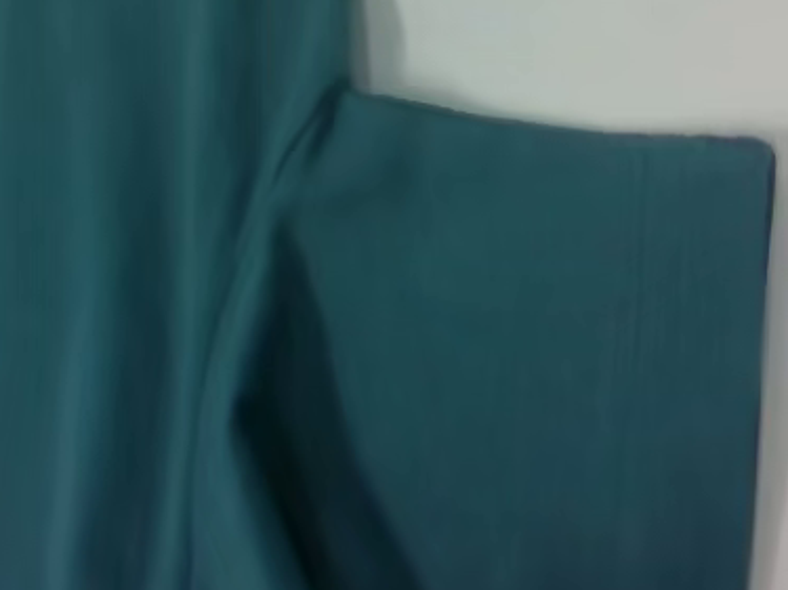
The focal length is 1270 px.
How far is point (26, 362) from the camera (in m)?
0.279
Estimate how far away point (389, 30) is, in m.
0.260
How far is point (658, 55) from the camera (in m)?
0.230
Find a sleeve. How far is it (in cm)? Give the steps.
Position in the image: (482, 414)
Edge pixels: (208, 385), (757, 417)
Apparent size = sqrt((757 - 208)^2 + (417 - 385)^2) = 550 px
Physical size: about 9.9 cm
Depth = focal length * physical size / apparent size = 1270 * 9.9 / 550 = 22.9 cm
